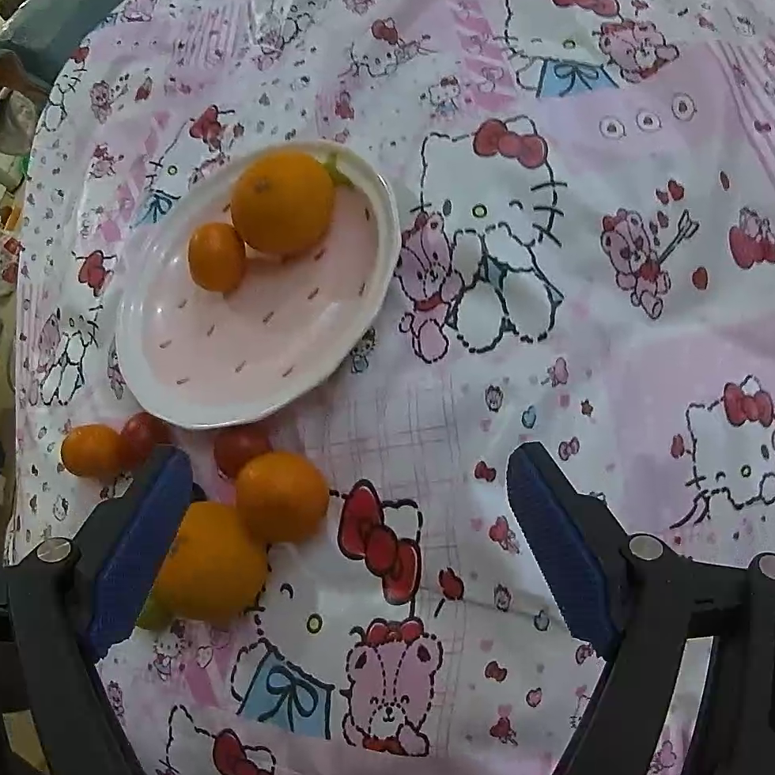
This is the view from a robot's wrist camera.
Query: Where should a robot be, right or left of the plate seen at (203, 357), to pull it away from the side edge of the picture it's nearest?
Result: Right.
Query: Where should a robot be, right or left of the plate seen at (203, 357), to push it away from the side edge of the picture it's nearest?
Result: Left.
